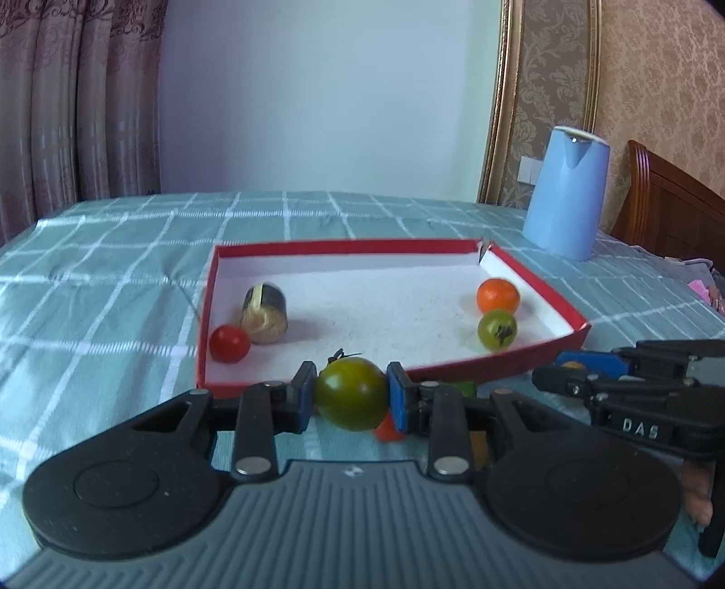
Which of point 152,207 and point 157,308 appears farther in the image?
point 152,207

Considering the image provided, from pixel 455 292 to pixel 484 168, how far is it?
82.6cm

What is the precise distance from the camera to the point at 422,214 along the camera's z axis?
60.8 centimetres

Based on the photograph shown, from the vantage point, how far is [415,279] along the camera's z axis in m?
0.359

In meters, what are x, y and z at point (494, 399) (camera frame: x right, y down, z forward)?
(0.041, 0.033, 0.089)

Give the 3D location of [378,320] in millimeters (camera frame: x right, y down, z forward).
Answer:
(22, 28, 287)

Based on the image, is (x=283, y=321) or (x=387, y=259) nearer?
(x=283, y=321)

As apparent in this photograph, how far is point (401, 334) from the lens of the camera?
27.3 cm

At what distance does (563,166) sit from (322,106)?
0.843 m

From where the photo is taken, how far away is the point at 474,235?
1.752 feet

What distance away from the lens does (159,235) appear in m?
0.402

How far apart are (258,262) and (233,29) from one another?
111.5 centimetres

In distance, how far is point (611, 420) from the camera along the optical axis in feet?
0.401

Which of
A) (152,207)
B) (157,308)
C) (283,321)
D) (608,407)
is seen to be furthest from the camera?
(152,207)

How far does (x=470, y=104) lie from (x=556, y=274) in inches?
33.13

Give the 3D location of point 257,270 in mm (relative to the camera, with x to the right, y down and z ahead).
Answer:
(-95, -17, 327)

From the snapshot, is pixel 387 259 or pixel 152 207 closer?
pixel 387 259

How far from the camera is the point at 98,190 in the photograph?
78.6 cm

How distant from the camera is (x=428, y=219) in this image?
586 millimetres

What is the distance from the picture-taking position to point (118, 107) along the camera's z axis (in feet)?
2.730

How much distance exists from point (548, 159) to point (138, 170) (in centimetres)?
132.0

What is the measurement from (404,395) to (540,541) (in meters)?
0.072

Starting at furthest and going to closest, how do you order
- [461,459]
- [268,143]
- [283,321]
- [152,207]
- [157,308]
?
[268,143], [152,207], [157,308], [283,321], [461,459]
